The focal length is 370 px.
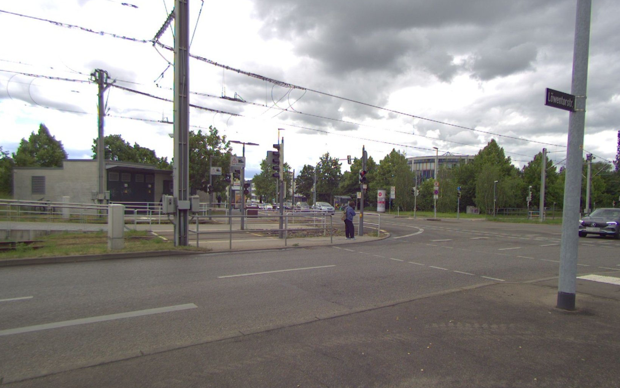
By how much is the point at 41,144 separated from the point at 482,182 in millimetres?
56397

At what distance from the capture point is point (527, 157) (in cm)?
7033

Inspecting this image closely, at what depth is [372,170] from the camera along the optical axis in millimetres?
77044

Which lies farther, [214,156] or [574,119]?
[214,156]

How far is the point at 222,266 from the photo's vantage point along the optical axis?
8.02m

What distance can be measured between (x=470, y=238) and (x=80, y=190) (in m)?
25.7

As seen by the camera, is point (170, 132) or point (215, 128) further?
point (215, 128)

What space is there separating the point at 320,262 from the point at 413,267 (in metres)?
2.12

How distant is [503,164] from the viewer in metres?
65.1

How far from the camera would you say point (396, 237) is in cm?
1614

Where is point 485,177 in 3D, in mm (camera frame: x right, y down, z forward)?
(26149, -2309, 56757)

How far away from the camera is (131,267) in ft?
25.2

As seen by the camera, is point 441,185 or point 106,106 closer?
point 106,106

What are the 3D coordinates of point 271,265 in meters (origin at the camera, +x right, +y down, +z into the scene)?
(-0.88, 1.55, 8.39)

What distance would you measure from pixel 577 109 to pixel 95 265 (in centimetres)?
892

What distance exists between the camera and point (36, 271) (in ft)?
23.2

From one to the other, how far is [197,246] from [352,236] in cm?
663

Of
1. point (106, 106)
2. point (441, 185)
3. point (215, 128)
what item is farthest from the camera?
point (441, 185)

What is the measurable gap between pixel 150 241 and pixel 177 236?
4.83ft

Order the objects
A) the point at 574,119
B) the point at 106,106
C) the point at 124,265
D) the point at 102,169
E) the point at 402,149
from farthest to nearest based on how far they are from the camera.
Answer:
the point at 402,149 > the point at 102,169 > the point at 106,106 > the point at 124,265 > the point at 574,119

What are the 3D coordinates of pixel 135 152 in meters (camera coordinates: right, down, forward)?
(-24.05, -5.47, 50.96)

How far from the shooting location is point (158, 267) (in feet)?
25.7

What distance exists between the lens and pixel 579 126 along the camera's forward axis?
16.8 ft
